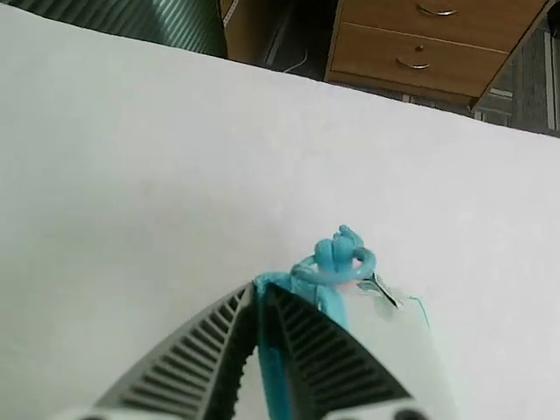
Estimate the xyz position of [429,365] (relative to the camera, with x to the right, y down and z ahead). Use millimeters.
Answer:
(96, 100, 257)

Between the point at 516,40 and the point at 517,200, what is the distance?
92.0 centimetres

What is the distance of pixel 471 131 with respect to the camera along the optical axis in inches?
13.28

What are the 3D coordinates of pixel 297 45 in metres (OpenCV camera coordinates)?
(0.056, -0.554, 1.333)

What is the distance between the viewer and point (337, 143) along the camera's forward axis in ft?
1.076

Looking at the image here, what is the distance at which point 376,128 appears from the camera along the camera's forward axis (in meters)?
0.335

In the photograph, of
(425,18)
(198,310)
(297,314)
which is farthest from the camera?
(425,18)

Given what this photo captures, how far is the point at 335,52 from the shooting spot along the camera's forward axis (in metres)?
1.182

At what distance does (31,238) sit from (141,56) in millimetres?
180

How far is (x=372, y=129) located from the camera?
0.334 metres

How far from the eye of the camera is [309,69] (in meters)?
1.297

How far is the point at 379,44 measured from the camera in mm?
1120

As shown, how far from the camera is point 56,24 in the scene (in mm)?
362

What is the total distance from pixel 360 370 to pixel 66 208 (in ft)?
0.908

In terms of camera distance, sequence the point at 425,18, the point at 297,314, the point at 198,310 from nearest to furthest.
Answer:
the point at 297,314, the point at 198,310, the point at 425,18

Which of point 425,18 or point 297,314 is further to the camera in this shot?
point 425,18

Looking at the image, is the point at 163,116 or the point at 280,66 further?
the point at 280,66

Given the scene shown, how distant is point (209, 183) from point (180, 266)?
6.9 cm

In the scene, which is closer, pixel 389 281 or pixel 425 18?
pixel 389 281

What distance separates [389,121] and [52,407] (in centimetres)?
32.1

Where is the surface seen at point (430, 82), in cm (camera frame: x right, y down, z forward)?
(45.0, -38.3, 118.8)

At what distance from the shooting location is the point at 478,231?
0.302 meters

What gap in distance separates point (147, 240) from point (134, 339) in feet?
0.226
